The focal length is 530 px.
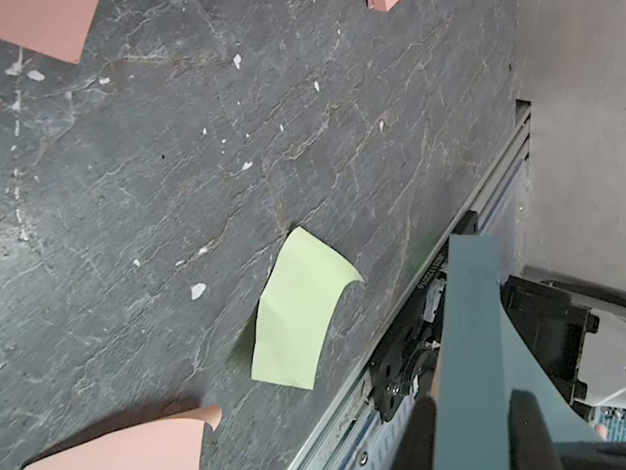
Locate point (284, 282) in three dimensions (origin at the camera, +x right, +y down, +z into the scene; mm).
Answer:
(-12, 22, 318)

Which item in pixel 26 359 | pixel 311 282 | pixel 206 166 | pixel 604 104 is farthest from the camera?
pixel 604 104

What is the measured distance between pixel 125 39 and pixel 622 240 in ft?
2.309

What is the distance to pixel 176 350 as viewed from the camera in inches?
10.65

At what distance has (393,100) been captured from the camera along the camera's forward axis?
1.201ft

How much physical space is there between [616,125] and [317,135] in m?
0.491

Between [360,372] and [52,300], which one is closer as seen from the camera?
[52,300]

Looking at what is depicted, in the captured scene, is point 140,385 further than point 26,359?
Yes

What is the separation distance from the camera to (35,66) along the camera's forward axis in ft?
0.619

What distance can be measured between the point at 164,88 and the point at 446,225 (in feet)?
1.109

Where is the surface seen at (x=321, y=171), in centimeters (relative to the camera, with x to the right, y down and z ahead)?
(0.6, -3.5, 31.9)

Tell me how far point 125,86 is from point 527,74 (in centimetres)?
57.1

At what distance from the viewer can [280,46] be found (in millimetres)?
265

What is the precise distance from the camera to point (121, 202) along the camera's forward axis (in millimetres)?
225

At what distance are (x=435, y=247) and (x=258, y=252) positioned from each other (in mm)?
241

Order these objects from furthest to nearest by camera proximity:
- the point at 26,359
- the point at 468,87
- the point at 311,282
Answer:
the point at 468,87 → the point at 311,282 → the point at 26,359

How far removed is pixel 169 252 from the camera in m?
0.249

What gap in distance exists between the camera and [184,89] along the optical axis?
230mm

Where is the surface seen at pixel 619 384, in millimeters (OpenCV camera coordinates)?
(220, 105, 364)

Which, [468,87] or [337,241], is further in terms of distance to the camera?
[468,87]

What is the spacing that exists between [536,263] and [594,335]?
1.500 ft

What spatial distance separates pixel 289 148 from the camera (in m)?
0.291

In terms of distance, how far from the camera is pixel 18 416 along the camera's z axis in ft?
0.728
